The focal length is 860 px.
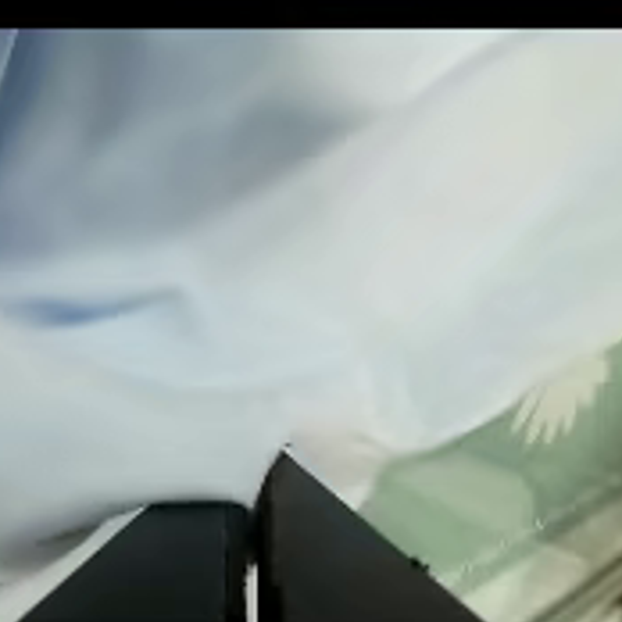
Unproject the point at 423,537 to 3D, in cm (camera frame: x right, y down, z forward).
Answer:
(5.3, 10.7, 40.4)

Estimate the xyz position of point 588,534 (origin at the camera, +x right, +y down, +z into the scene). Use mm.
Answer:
(171, 138, 536)

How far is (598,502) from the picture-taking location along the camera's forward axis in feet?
1.75

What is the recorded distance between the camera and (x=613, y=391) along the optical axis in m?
0.50

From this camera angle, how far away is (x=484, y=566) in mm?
454

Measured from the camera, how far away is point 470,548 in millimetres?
436

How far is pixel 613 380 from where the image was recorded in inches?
19.61

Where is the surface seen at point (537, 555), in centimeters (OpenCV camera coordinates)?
(12.9, 14.0, 49.3)

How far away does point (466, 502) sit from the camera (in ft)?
1.38

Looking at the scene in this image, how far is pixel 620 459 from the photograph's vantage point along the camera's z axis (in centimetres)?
53.6

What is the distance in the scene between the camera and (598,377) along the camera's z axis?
485 millimetres

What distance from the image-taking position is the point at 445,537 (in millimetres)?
417
